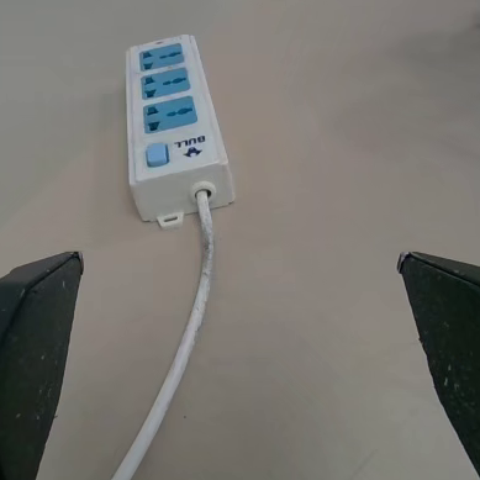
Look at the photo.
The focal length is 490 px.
### Estimate the distance between the camera and the strip. Report lengths in millimeters. Use a full sentence.
The strip sits 287 mm from the camera.

### would the strip be more than 70 mm across
No.

